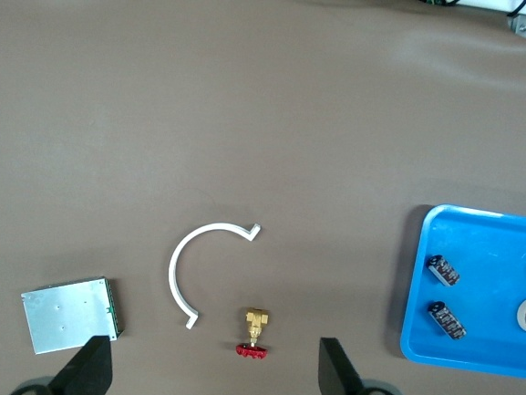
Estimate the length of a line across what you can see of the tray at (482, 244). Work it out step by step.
Real size ≈ 25.8 cm
Edges: (461, 367), (484, 210)
Apparent size = √((484 - 461)² + (367 - 210)²) = 159 px
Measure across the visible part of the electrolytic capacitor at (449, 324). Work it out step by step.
Real size ≈ 7.1 cm
Edges: (432, 303), (461, 338)
Apparent size = √((461 - 432)² + (338 - 303)²) = 45 px
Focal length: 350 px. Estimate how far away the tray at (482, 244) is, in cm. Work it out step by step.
Distance from the camera = focal length · real size / apparent size = 350 · 25.8 / 159 = 56.8 cm
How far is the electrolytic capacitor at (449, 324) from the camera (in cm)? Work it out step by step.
Distance from the camera = focal length · real size / apparent size = 350 · 7.1 / 45 = 55.2 cm
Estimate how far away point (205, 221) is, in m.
0.576
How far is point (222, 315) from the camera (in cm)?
58.6
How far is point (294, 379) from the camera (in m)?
0.597
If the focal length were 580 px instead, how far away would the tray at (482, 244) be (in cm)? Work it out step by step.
Distance from the camera = focal length · real size / apparent size = 580 · 25.8 / 159 = 94.1 cm
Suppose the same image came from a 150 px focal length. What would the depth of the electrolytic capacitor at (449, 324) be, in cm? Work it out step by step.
Distance from the camera = focal length · real size / apparent size = 150 · 7.1 / 45 = 23.7 cm
